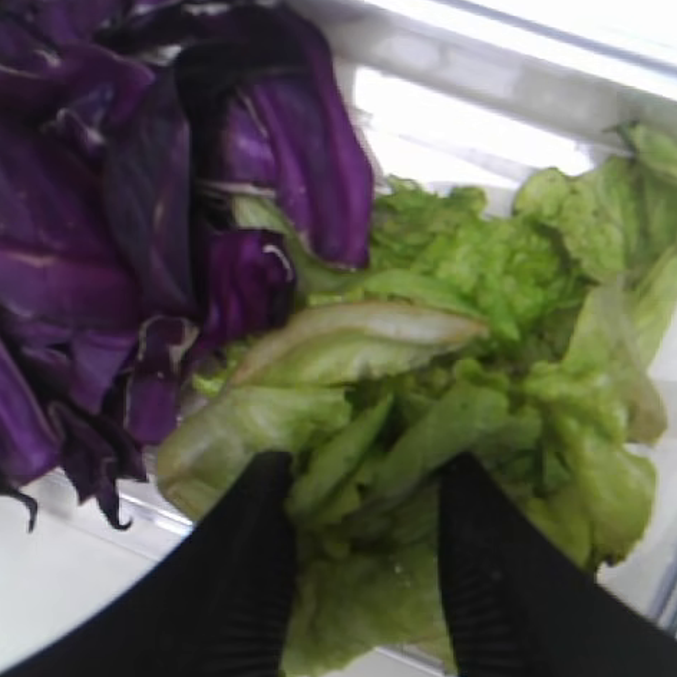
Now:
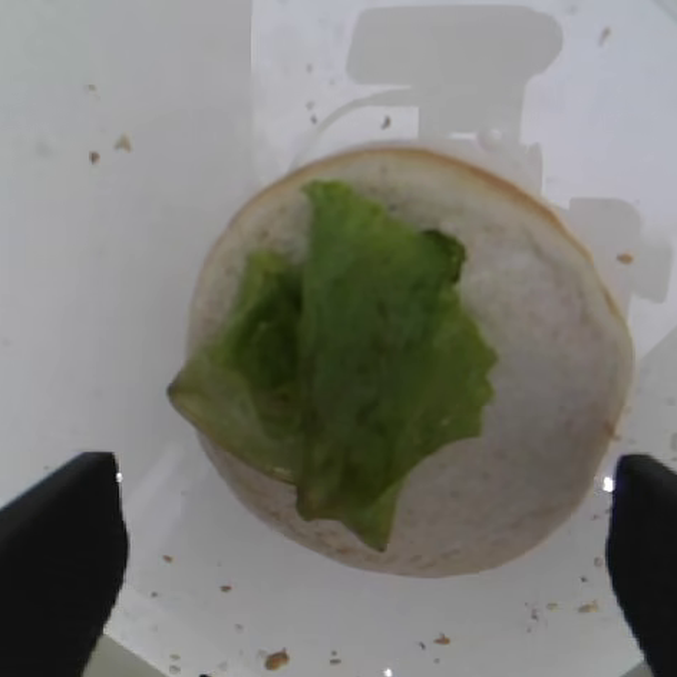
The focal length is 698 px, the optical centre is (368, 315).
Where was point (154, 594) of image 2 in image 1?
out of view
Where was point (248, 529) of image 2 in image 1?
out of view
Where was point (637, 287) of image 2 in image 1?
out of view
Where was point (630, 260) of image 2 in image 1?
out of view
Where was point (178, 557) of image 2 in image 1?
out of view
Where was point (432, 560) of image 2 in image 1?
out of view
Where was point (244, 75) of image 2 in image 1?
out of view
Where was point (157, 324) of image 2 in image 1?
out of view
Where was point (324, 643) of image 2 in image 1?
out of view
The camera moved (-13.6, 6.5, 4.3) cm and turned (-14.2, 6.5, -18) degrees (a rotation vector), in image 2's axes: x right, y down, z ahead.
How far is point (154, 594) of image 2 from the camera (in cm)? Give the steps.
In image 1: out of view, so can't triangulate
Depth ~ 19.4 cm
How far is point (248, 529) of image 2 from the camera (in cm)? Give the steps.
In image 1: out of view, so can't triangulate
Depth ~ 18.1 cm
